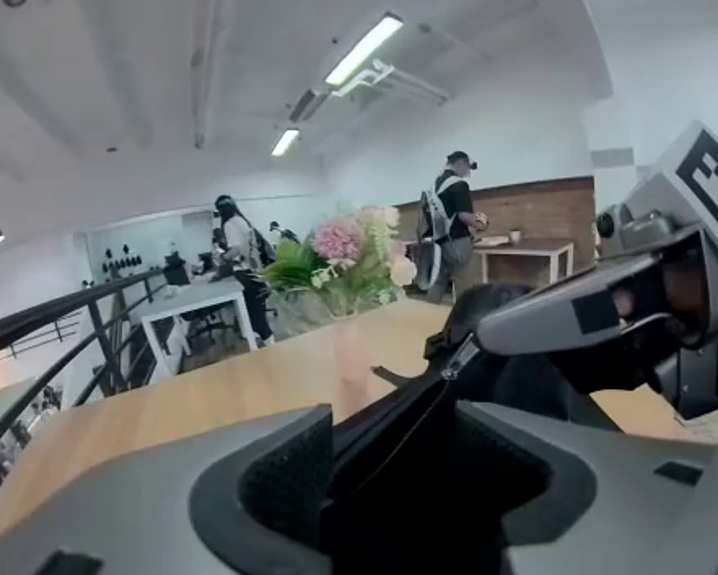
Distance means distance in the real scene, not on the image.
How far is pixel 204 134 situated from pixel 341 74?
320.7cm

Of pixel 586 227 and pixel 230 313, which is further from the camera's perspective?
pixel 230 313

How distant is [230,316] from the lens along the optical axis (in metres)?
3.376

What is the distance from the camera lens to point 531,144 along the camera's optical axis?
78.58 inches

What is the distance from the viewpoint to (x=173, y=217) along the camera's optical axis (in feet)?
14.876

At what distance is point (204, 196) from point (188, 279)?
261.1 cm

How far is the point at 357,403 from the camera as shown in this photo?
381 mm

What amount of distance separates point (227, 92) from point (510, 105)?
3851 millimetres

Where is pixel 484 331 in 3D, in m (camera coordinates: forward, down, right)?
(0.123, 0.025, 0.069)

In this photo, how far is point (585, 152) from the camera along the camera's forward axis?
1572mm

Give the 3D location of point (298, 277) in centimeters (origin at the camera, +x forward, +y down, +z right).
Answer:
(36.1, -1.4, -8.9)

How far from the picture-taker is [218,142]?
14.444ft

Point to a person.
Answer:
(451, 215)

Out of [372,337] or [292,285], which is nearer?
[292,285]

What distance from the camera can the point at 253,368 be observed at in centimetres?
54.5

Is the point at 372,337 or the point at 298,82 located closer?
the point at 372,337

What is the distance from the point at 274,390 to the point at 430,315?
466 millimetres

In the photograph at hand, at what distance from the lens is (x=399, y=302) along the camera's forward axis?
85.8cm
